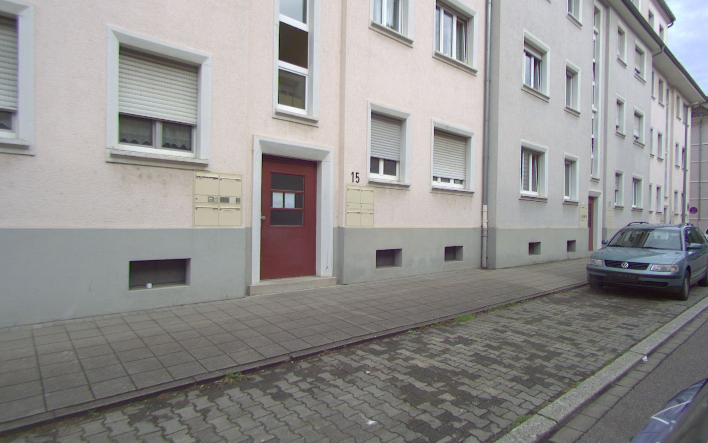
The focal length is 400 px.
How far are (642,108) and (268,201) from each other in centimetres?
2066

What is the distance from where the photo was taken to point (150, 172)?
5.44 metres

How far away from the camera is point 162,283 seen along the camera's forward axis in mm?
5681

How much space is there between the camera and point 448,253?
1061 centimetres

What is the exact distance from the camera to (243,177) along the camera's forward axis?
20.9ft

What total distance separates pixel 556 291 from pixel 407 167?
13.0 feet

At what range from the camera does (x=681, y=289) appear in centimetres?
795

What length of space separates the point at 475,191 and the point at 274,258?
244 inches

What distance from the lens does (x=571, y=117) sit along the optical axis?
557 inches

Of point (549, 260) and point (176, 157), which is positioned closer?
point (176, 157)

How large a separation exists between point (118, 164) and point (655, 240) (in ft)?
40.1

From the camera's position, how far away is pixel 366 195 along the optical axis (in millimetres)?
8142

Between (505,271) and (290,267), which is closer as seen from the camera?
(290,267)

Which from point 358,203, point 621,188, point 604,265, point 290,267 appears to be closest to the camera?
point 290,267

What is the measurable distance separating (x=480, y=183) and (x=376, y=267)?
448cm

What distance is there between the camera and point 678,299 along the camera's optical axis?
7.98m

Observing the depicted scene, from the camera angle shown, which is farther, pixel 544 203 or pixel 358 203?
pixel 544 203

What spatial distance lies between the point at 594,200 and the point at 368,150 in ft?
42.1

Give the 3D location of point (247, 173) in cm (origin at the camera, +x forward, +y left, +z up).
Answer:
(653, 175, 76)

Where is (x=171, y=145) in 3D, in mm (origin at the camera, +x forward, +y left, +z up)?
(5796, 2682, 1067)

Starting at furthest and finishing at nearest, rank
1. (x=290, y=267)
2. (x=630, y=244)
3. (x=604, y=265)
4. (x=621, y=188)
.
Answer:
(x=621, y=188) > (x=630, y=244) > (x=604, y=265) > (x=290, y=267)

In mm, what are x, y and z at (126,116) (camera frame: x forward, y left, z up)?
(5458, 3151, 1397)

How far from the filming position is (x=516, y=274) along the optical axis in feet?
32.4
